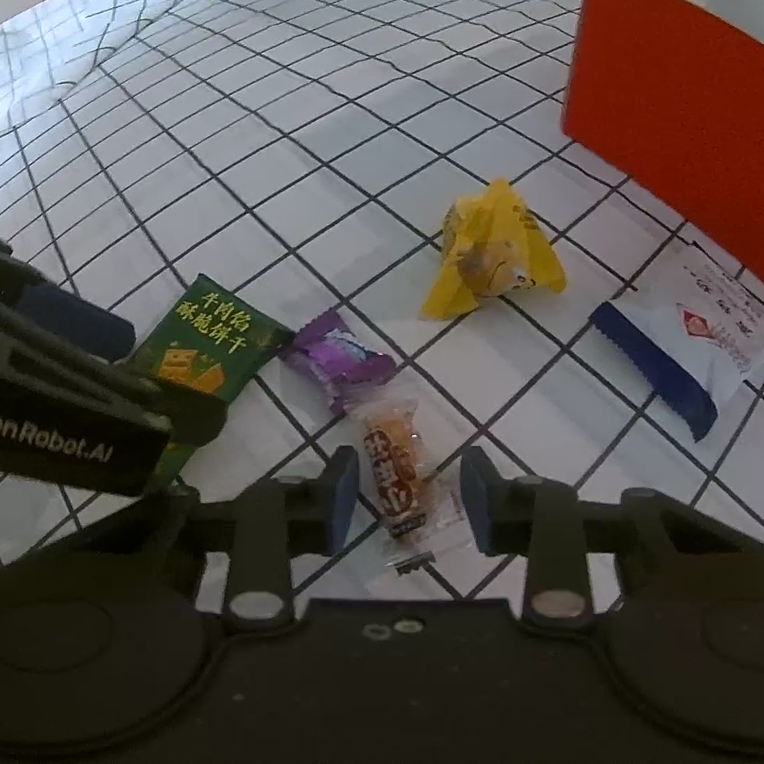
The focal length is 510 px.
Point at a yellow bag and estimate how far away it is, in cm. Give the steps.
Pixel: (495, 247)
Edge pixels: (469, 195), (493, 295)
Apparent size = √((493 − 469)² + (295 − 195)²) = 103 px
True size ≈ 3.8 cm
Depth = focal length × true size / apparent size = 510 × 3.8 / 103 = 18.8 cm
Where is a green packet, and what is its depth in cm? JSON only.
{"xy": [212, 343], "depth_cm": 18.4}
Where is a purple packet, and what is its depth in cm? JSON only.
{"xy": [326, 352], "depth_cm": 18.7}
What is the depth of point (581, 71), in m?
0.224
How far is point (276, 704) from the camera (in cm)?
4.1
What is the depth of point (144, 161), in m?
0.266
